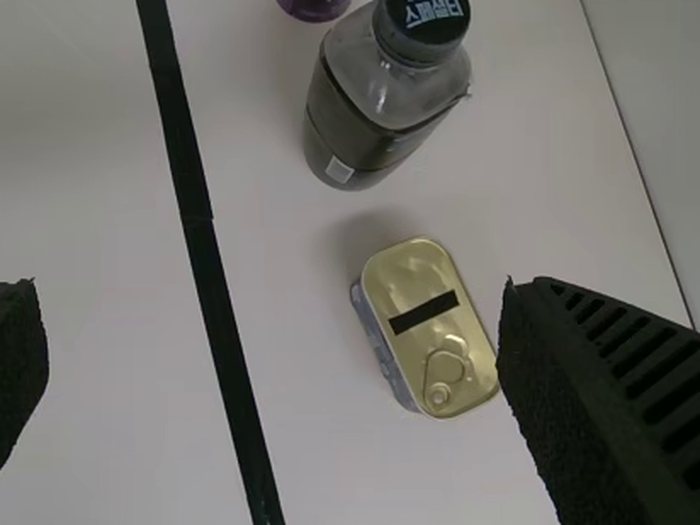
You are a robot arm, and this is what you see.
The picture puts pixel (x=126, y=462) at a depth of 14.7 inches.
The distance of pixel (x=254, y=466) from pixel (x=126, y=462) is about 2.8 inches.
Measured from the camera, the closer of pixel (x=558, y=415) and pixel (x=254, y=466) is pixel (x=558, y=415).
